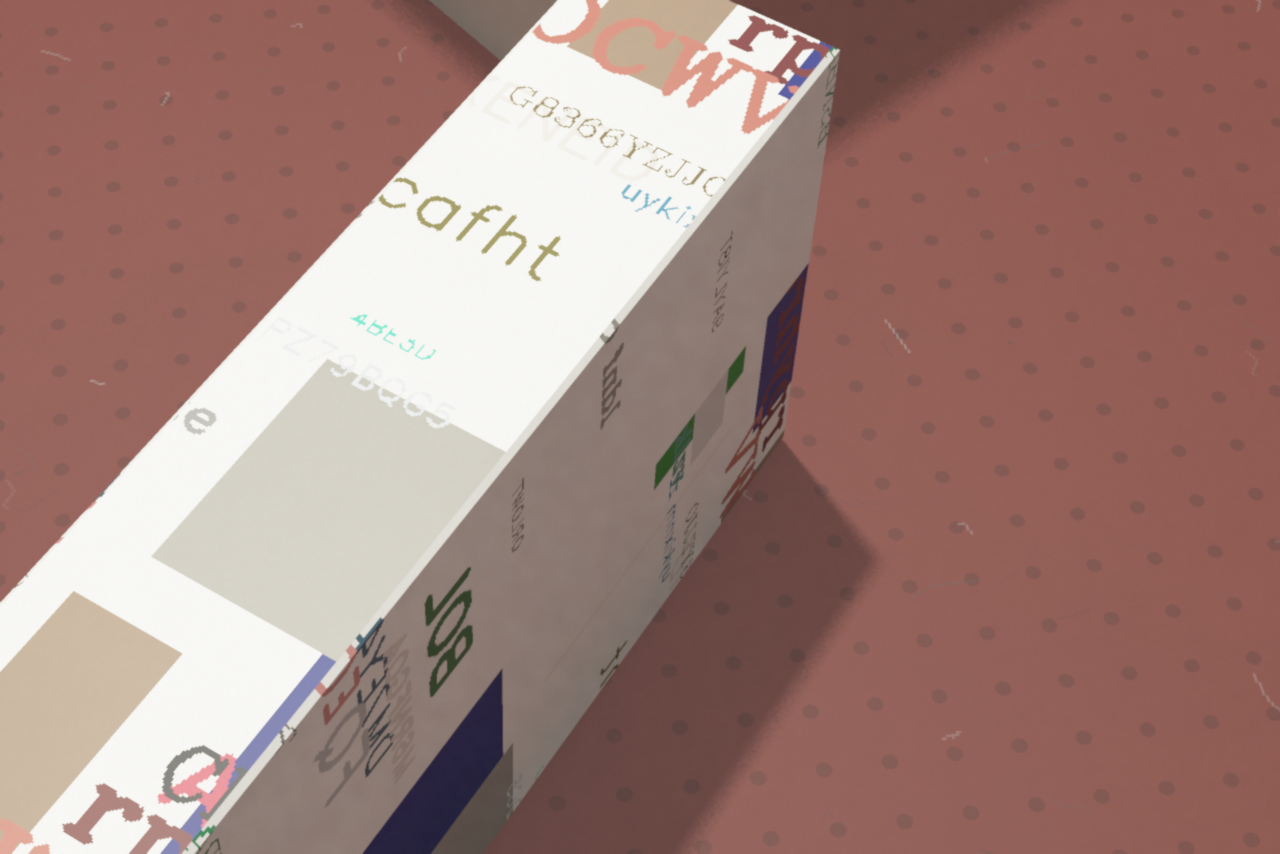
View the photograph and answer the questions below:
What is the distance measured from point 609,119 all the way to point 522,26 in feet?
0.41

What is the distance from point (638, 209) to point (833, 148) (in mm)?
140

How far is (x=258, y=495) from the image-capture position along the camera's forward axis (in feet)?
0.94

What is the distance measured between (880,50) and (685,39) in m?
0.14

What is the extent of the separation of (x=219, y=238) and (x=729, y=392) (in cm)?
11.3

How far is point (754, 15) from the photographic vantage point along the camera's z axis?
0.34 meters

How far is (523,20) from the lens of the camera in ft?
1.46

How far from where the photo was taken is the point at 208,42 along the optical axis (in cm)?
45.8

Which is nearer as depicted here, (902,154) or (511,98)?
(511,98)

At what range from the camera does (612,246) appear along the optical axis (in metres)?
0.31

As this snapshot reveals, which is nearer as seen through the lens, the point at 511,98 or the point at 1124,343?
the point at 511,98

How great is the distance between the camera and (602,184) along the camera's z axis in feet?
1.04

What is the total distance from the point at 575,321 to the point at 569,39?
0.05m

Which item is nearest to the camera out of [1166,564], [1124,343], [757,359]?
[757,359]

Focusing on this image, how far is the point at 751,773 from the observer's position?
0.37 m

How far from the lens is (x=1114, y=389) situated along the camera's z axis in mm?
417

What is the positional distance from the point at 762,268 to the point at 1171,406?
10.0cm

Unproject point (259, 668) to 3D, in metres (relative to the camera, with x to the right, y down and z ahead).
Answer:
(-0.043, 0.027, 0.271)

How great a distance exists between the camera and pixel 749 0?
0.47m

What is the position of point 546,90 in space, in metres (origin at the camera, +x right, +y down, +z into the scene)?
(-0.013, -0.045, 0.327)

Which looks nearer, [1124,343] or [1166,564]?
[1166,564]

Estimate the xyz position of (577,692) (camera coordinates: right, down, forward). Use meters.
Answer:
(-0.009, 0.040, 0.365)

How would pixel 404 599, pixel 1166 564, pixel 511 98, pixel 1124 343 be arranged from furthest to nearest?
1. pixel 1124 343
2. pixel 1166 564
3. pixel 511 98
4. pixel 404 599
